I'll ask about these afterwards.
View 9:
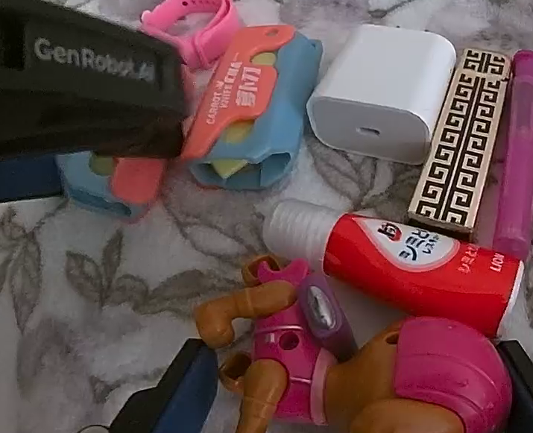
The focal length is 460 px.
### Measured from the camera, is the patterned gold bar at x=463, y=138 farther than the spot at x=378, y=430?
Yes.

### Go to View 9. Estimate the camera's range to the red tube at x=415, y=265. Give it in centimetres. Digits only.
11.3

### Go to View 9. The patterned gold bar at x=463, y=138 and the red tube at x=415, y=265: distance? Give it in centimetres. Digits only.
5.0

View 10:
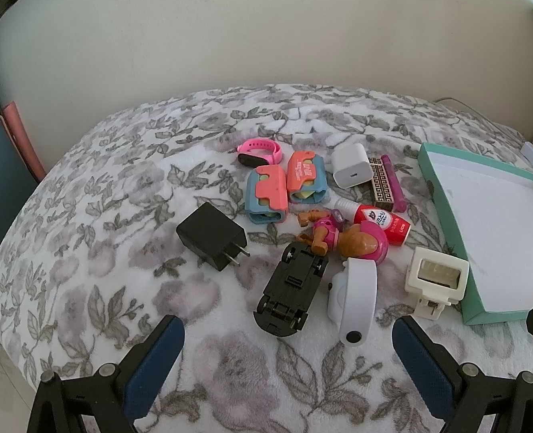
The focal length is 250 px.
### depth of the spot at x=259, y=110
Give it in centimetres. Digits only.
43.4

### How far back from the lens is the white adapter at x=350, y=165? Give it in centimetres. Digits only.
24.5

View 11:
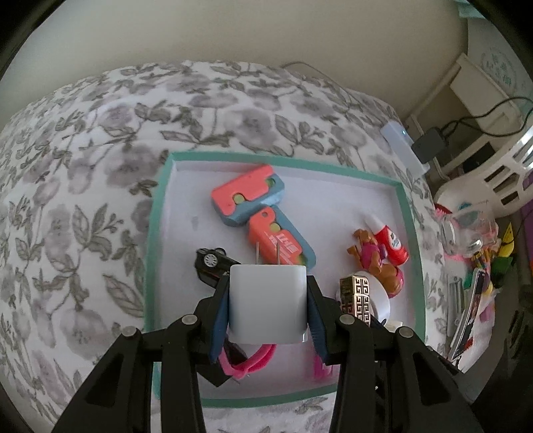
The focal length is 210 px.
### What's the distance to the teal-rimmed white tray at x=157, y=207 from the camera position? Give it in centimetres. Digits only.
16.4

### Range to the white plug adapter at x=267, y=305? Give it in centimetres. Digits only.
10.0

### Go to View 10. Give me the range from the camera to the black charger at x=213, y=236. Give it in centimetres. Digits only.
20.8

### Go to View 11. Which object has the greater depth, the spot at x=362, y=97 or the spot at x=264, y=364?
spot at x=362, y=97

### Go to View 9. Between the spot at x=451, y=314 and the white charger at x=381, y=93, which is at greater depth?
white charger at x=381, y=93

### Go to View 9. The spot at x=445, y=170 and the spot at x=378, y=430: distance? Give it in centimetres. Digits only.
8.3

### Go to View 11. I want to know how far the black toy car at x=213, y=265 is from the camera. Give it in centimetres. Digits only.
15.1

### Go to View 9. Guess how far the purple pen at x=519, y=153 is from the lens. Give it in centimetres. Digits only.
12.5

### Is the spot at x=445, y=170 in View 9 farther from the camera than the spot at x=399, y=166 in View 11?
No.

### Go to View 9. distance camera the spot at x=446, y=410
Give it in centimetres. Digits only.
7.9

